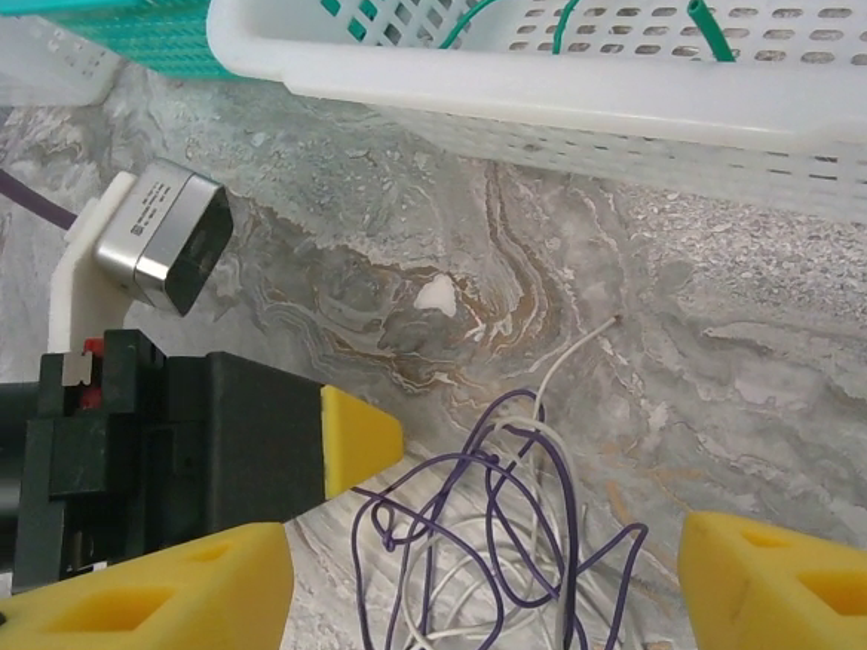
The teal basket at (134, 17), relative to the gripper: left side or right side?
left

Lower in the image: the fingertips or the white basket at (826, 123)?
the fingertips

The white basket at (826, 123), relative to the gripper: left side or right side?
right

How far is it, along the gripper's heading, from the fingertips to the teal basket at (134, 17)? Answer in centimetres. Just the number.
26.7

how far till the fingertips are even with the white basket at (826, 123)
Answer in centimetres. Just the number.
3.1

